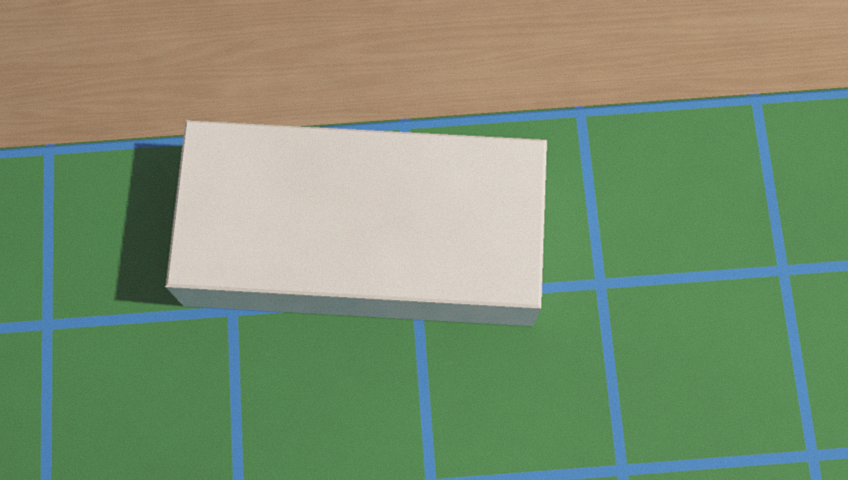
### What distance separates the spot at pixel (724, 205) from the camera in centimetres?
37.7

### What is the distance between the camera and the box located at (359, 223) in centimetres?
34.7

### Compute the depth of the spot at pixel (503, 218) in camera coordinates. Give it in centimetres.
34.7

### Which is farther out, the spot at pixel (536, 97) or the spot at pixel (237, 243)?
spot at pixel (536, 97)

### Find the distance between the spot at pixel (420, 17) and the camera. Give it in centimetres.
131.4

